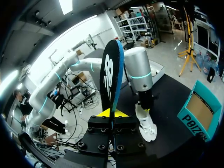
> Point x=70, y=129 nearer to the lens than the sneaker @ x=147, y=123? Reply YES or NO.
NO
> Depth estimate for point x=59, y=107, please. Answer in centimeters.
236.9 centimeters
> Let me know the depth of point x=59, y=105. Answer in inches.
73.2 inches
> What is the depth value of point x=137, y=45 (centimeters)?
329.8 centimeters
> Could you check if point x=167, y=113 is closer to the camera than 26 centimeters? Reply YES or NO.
NO
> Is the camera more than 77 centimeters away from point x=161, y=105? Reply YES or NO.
NO
